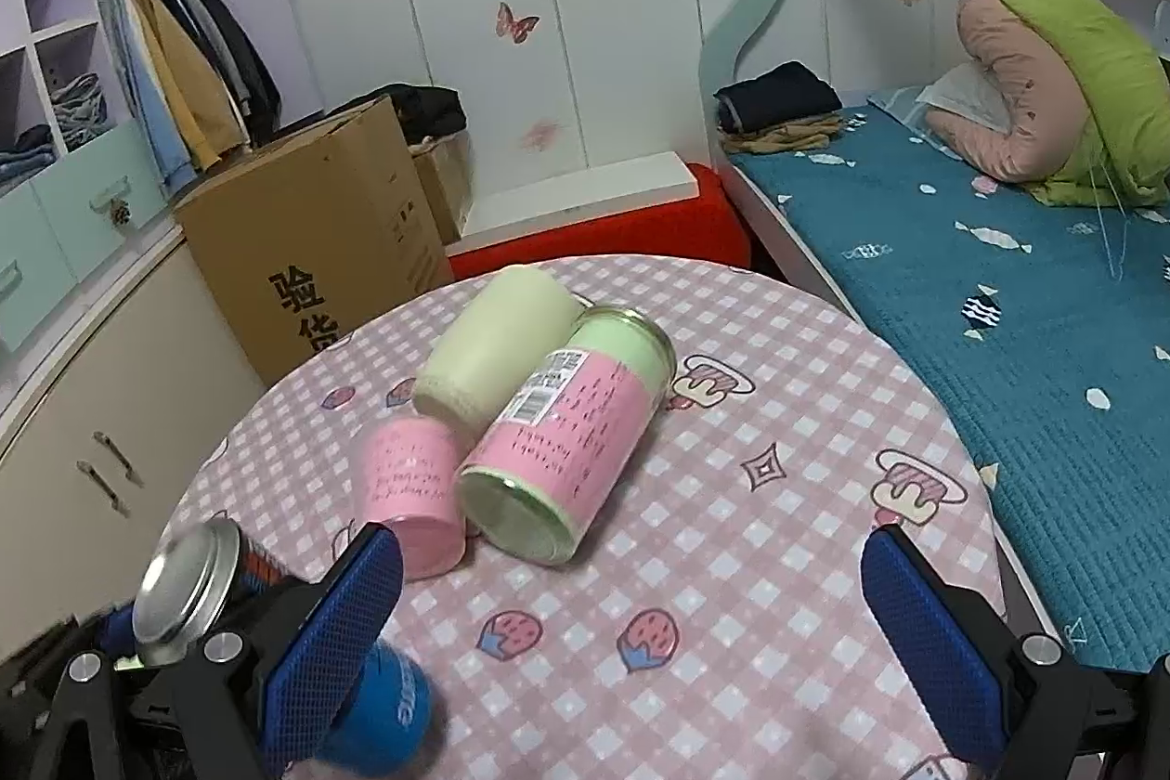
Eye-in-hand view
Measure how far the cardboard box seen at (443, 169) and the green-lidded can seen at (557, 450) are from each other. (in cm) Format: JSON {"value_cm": 130.4}
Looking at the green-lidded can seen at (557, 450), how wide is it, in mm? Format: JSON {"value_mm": 63}
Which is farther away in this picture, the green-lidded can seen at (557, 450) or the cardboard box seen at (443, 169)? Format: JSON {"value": "cardboard box"}
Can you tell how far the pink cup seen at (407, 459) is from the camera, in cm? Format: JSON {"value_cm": 27.1}
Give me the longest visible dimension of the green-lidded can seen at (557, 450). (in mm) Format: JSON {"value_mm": 146}
